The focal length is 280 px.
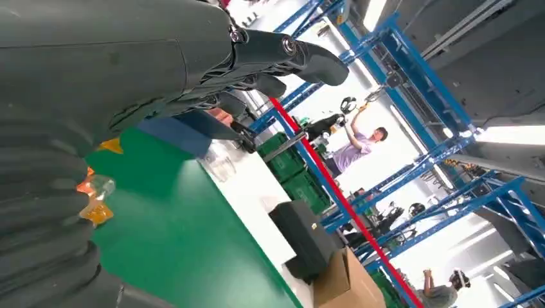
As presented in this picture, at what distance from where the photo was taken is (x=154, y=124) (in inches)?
21.40
